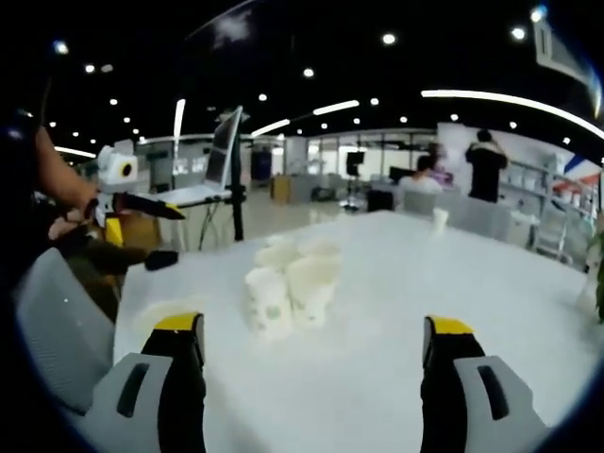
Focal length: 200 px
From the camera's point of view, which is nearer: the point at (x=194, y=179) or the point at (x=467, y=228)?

The point at (x=467, y=228) is the nearer one.

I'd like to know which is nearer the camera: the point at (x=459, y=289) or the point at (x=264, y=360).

The point at (x=264, y=360).

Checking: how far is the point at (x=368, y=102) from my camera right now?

Roughly 11.9 feet.

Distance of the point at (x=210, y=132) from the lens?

It's 16.7 feet away.

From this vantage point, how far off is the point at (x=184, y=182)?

The point at (x=184, y=182) sits about 16.2 feet away.

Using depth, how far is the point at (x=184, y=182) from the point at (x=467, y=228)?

~20.7 feet

